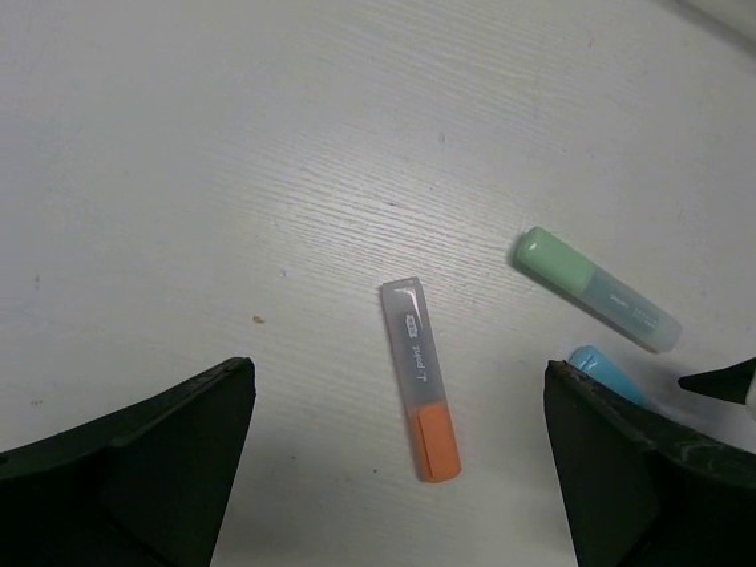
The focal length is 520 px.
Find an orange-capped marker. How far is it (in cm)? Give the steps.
Position in the image: (421, 381)
Edges: (399, 281), (441, 481)
Apparent size = sqrt((441 - 399)^2 + (481 - 281)^2) = 204 px
Real size: about 11.6 cm
Depth = focal length * real size / apparent size = 520 * 11.6 / 204 = 29.6 cm
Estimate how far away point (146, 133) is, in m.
0.285
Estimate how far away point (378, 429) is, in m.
0.302
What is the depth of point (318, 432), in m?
0.296
